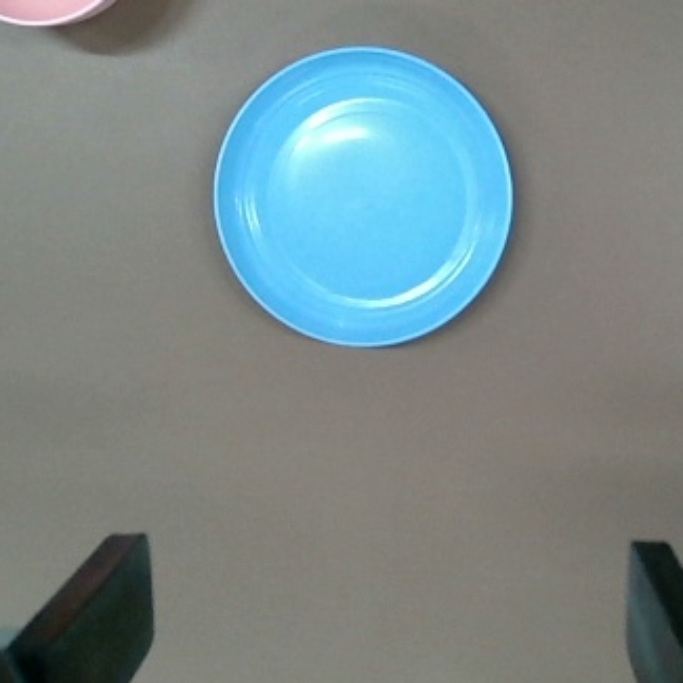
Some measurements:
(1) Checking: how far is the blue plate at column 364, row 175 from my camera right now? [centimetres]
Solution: 55.8 centimetres.
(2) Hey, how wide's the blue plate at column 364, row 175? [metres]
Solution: 0.199 metres.
